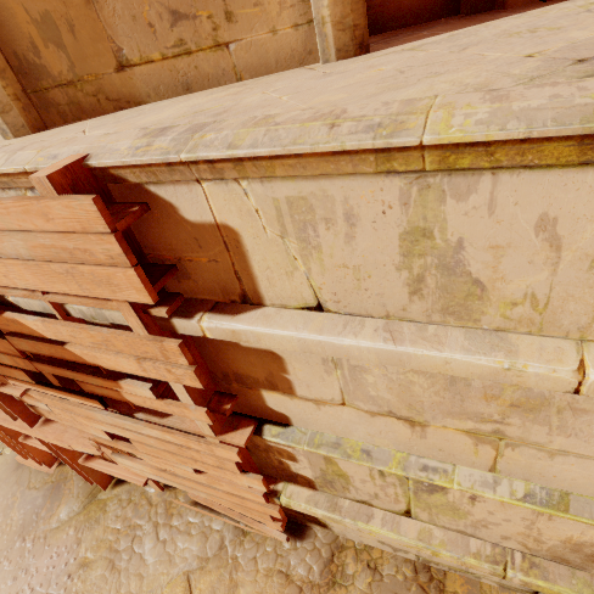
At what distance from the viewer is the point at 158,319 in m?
2.41

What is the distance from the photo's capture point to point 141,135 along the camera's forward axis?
1963 millimetres

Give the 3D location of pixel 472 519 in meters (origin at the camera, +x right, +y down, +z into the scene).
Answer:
(1.29, 1.62, 2.72)

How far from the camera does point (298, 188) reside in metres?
1.63

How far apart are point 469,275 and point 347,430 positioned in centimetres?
161

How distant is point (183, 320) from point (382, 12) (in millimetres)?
3090

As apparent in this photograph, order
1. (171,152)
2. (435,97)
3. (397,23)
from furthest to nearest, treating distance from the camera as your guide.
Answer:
(397,23), (171,152), (435,97)

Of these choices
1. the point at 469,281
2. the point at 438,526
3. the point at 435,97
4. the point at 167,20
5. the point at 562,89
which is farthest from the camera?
the point at 438,526

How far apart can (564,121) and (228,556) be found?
500cm

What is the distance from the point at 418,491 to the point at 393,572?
62.7 inches

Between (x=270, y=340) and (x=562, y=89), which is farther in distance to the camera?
(x=270, y=340)

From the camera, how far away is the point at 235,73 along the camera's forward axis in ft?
9.70

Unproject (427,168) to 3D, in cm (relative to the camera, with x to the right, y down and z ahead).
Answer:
(46, -44, 134)

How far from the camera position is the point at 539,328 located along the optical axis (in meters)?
1.58

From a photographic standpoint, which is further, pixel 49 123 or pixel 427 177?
pixel 49 123

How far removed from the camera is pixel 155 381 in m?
3.25

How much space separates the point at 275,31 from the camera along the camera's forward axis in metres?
2.80

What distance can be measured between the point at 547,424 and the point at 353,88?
200cm

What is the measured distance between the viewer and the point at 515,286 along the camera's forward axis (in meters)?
1.51

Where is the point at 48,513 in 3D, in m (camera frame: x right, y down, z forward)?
(-3.61, 3.15, 5.75)

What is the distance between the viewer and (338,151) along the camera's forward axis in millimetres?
1416

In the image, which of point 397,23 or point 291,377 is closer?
point 291,377

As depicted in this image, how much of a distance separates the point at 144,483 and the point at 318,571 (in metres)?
2.34
